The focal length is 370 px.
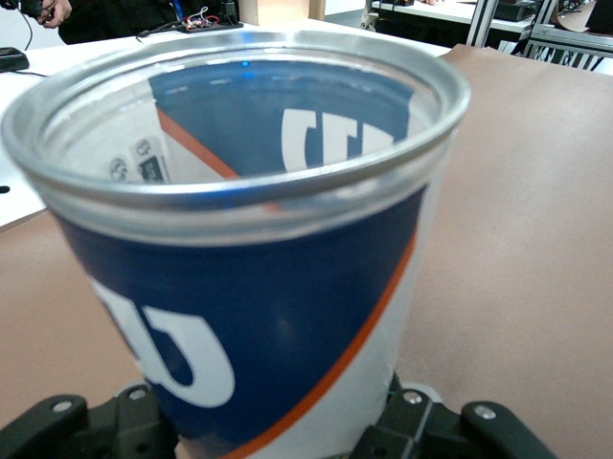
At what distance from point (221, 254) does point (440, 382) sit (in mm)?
237

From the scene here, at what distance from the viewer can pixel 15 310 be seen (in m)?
0.275

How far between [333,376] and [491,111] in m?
0.705

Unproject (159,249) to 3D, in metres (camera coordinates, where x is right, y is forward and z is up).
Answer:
(-0.023, 0.056, -0.002)

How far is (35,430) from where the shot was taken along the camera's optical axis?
95 millimetres

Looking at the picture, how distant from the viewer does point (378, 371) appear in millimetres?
92

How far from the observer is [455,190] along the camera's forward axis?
441 mm

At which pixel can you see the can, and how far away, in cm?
(249, 287), 6.0 cm

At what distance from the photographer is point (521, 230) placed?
1.263 feet

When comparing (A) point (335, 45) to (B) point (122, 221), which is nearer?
(B) point (122, 221)

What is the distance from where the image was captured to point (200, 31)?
1.081 m

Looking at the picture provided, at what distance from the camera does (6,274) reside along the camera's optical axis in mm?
300

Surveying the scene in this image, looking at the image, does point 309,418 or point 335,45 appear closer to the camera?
point 309,418

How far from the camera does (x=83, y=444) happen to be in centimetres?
10.1

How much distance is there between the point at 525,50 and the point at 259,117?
6.006 ft

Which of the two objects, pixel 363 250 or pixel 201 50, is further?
pixel 201 50

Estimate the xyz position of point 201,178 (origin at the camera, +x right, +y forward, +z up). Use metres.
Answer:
(-0.039, 0.136, 0.020)
